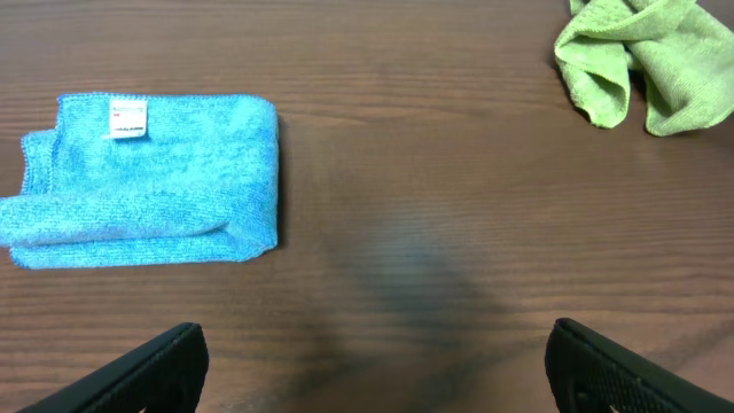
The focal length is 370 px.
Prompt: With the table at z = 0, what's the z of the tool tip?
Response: 4.3 inches

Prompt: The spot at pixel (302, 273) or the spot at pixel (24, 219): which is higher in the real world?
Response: The spot at pixel (24, 219)

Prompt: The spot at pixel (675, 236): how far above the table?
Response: 0.0 inches

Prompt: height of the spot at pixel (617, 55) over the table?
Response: 1.1 inches

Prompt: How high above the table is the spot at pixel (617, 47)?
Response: 1.2 inches

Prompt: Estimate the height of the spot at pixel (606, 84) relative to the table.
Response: 0.6 inches

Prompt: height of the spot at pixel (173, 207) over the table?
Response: 1.3 inches

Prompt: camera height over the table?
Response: 8.1 inches

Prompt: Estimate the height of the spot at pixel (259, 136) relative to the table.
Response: 1.3 inches

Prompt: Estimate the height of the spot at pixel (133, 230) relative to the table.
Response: 1.0 inches

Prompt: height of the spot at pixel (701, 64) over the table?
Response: 1.4 inches

